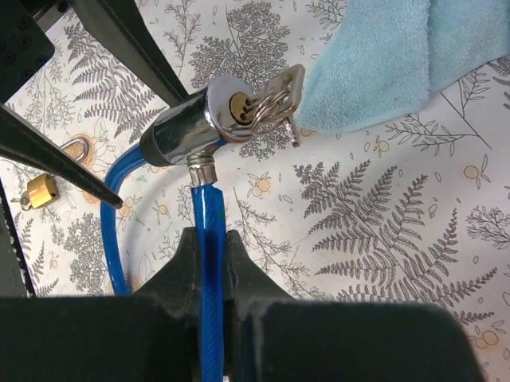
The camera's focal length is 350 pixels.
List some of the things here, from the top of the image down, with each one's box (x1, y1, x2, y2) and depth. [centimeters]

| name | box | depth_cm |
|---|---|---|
| silver key | [263, 64, 305, 114] | 10.6 |
| silver key | [10, 191, 32, 211] | 36.5 |

